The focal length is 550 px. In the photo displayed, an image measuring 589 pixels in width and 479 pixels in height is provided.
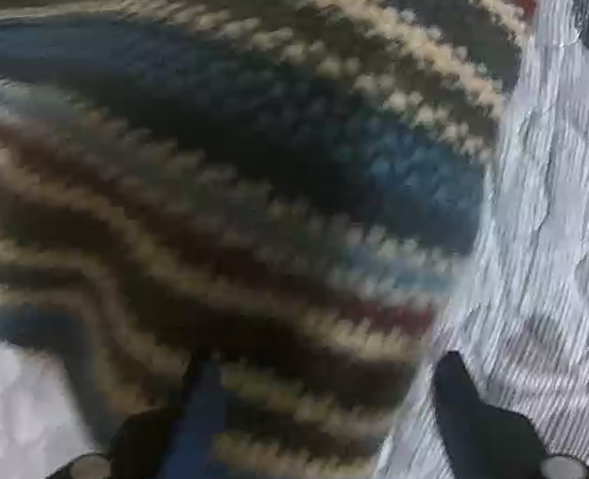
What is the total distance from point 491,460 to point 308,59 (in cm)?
8.2

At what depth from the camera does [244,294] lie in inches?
4.63

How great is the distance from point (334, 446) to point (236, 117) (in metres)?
0.078

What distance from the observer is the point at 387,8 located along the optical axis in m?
0.107

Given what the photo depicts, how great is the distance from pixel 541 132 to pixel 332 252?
0.294ft

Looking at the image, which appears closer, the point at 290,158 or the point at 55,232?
the point at 290,158

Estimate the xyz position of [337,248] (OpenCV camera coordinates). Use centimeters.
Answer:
(0.9, 0.2, 11.2)

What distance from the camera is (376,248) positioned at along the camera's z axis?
0.113m

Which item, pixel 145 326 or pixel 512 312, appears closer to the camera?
pixel 145 326

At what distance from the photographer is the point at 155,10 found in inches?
4.94

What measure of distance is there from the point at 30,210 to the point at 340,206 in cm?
9.3

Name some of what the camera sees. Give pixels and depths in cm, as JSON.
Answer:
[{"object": "knit", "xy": [236, 147], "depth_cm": 11.4}]

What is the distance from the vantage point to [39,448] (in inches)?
8.94

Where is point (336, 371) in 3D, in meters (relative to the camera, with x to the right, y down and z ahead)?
(0.009, 0.029, 0.117)

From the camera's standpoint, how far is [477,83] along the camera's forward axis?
0.116 meters

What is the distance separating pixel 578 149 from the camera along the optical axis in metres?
0.151

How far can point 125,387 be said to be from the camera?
13.5 cm

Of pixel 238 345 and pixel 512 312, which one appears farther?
pixel 512 312
